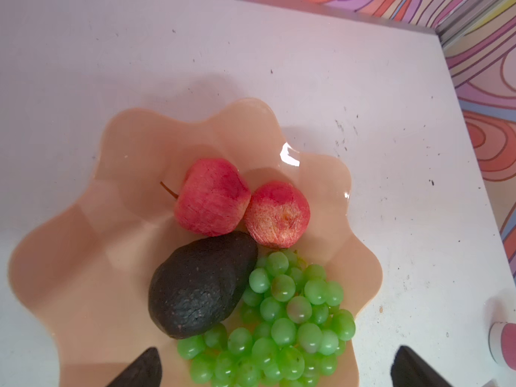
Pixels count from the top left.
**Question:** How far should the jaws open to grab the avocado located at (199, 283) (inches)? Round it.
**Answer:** 2 in

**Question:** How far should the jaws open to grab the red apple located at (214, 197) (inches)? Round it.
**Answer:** 2 in

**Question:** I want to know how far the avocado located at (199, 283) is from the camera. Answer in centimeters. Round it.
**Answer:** 17 cm

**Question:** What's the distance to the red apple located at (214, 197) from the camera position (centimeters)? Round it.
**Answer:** 18 cm

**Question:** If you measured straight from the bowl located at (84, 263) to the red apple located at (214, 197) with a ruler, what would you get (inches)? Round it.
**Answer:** 4 in

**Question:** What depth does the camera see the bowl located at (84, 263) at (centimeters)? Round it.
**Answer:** 16 cm

